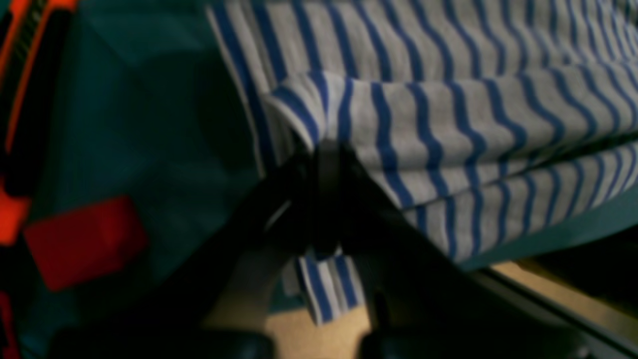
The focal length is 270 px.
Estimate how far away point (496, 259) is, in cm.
19.1
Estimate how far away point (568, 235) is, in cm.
20.8
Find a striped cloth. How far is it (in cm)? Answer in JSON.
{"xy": [475, 91], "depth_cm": 14.9}
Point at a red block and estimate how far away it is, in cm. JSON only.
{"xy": [85, 241], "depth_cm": 11.6}
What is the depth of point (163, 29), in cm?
13.5
